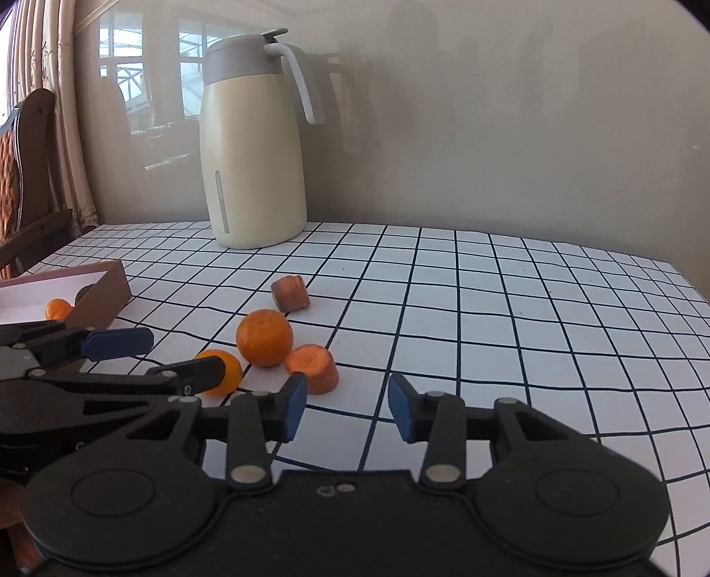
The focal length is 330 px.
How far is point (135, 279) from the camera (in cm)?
35.9
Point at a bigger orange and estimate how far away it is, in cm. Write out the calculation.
Location: (265, 333)
Opposite edges: (264, 309), (264, 367)
Span in the image = 367 - 309 = 58 px
Real span ≈ 3.9 cm
Depth = focal length * real span / span in the image = 330 * 3.9 / 58 = 22.2 cm
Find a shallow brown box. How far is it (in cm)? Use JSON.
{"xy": [112, 291], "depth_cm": 27.9}
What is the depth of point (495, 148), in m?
0.381
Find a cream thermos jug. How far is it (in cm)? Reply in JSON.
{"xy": [250, 143], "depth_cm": 33.7}
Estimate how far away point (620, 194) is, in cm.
34.2
